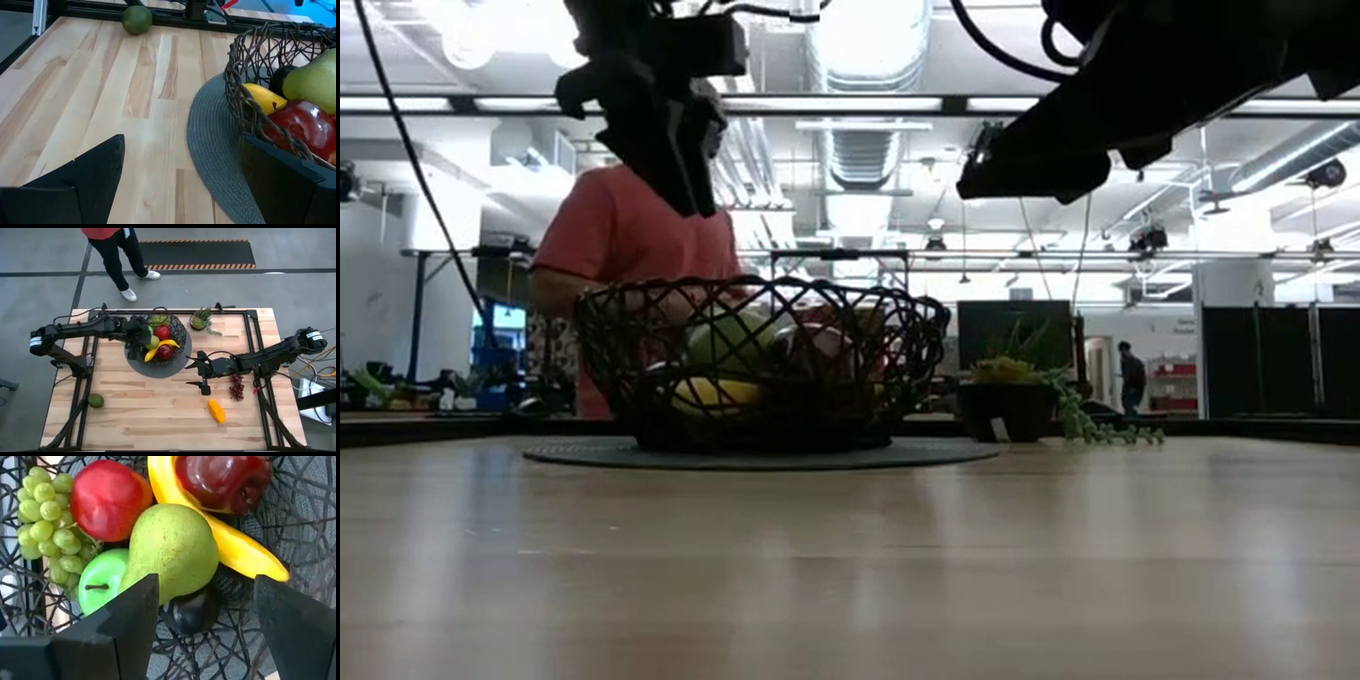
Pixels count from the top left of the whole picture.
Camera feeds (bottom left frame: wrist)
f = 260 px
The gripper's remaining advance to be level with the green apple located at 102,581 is 10.2 centimetres.
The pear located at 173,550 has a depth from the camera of 18.4 centimetres.
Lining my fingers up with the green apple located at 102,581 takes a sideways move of 8.3 centimetres left.
